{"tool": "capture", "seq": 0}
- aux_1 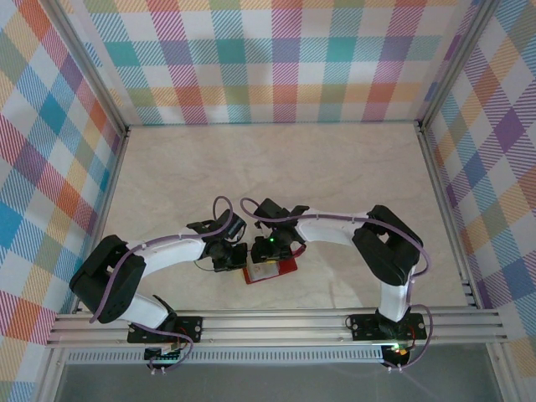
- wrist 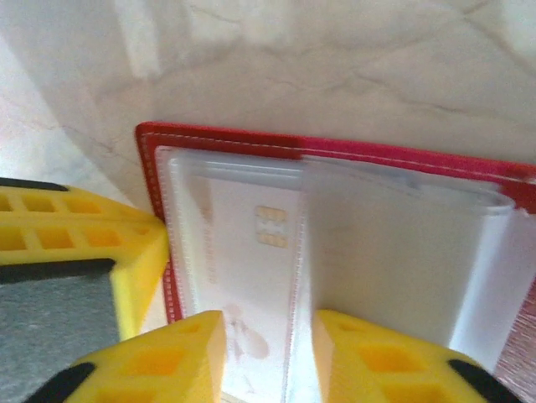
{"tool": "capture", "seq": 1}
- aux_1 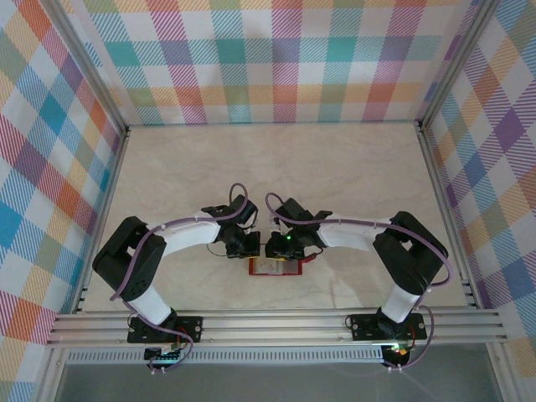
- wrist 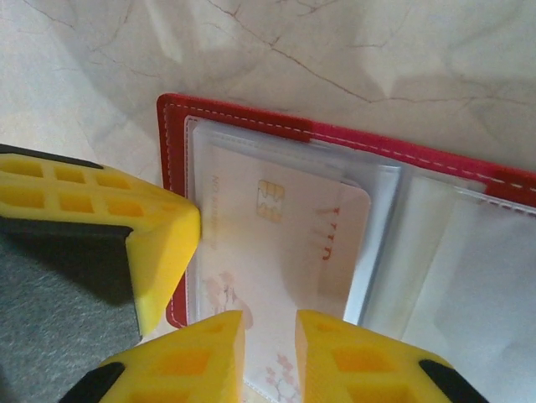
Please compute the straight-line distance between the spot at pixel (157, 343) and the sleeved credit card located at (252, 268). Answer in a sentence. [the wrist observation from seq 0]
The segment joining the spot at pixel (157, 343) and the sleeved credit card located at (252, 268) has a length of 3.8 centimetres.
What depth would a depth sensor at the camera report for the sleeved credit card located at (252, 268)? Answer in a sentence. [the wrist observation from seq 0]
The sleeved credit card located at (252, 268) lies at roughly 10.2 centimetres from the camera.
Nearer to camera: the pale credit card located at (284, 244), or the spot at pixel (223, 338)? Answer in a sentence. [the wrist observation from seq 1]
Of the two, the pale credit card located at (284, 244) and the spot at pixel (223, 338), the one nearest the camera is the spot at pixel (223, 338).
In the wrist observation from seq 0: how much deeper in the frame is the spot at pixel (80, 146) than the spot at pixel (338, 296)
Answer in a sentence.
Taking the spot at pixel (338, 296) as the reference, the spot at pixel (80, 146) is farther away by 4.0 centimetres.
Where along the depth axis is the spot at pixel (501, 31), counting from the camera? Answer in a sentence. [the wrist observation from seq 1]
The range from the camera to the spot at pixel (501, 31) is 6.0 centimetres.
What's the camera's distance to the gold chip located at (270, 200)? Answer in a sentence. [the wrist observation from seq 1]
The gold chip located at (270, 200) sits 9.4 centimetres from the camera.
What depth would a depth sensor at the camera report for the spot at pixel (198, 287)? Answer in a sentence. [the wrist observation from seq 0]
The spot at pixel (198, 287) has a depth from the camera of 11.7 centimetres.
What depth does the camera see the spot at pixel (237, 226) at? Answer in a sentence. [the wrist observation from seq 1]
From where the picture was taken, the spot at pixel (237, 226) is about 10.5 centimetres away.
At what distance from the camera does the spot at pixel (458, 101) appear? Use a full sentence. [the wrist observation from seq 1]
The distance between the camera and the spot at pixel (458, 101) comes out to 6.8 centimetres.
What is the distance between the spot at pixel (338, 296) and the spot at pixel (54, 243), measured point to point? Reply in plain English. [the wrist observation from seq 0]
Straight-line distance, the spot at pixel (338, 296) to the spot at pixel (54, 243): 7.9 centimetres.
